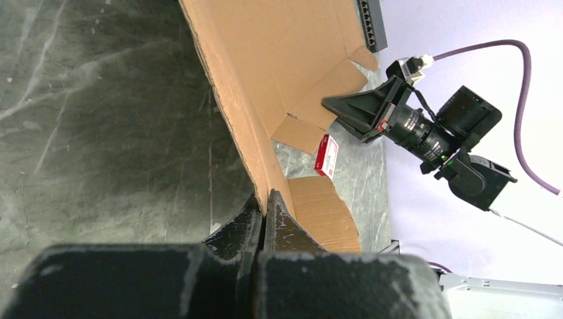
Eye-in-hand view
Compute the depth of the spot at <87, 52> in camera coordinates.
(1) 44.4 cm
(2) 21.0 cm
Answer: 2
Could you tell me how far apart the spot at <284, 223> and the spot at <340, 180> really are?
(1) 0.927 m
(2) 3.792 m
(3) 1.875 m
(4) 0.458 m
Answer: 4
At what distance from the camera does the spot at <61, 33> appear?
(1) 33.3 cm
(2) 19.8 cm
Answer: 2
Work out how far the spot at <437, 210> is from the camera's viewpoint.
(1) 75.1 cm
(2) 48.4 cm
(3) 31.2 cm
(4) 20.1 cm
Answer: 1
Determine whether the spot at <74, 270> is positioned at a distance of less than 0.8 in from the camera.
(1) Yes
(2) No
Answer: 2
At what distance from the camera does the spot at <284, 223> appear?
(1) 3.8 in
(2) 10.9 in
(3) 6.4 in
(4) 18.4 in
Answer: 1
